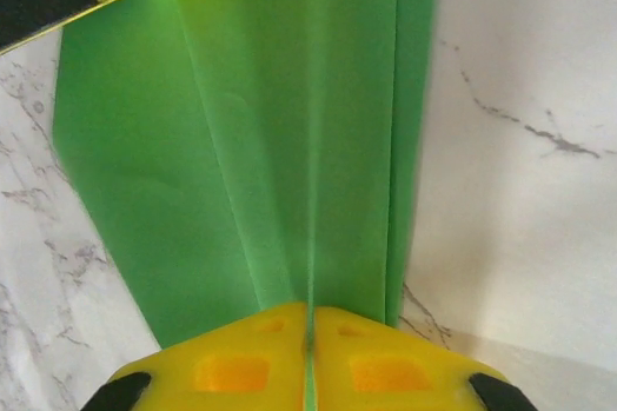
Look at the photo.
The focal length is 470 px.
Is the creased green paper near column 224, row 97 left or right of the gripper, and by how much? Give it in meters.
0.019 to the left
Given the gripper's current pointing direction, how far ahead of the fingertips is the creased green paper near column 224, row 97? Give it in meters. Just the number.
0.024
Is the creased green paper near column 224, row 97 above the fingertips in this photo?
yes
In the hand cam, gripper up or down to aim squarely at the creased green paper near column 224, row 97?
up
